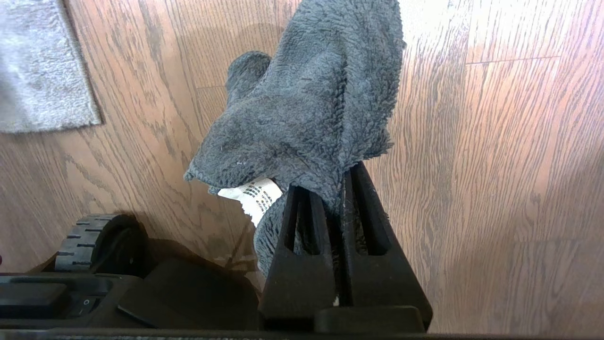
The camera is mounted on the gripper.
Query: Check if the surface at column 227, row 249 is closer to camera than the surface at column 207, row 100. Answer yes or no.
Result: no
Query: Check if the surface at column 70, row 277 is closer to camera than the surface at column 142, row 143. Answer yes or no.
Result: yes
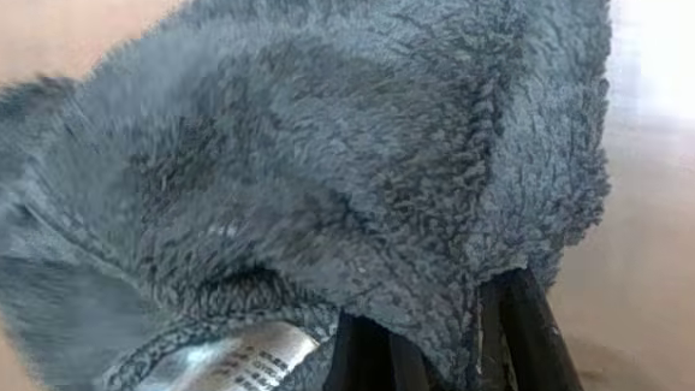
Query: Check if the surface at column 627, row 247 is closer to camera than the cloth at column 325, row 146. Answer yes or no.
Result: no
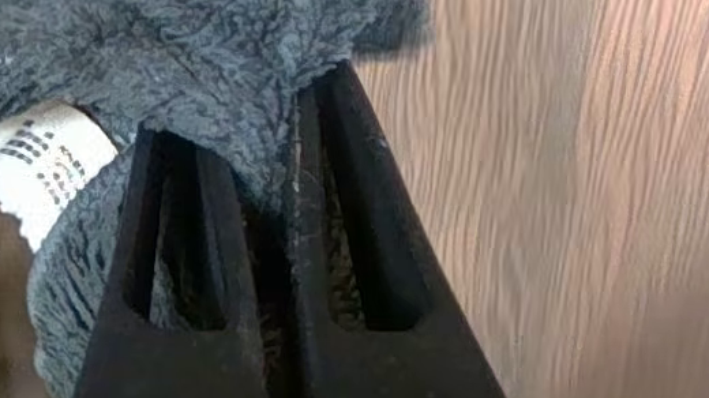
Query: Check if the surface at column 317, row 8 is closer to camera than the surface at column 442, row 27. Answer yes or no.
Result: yes
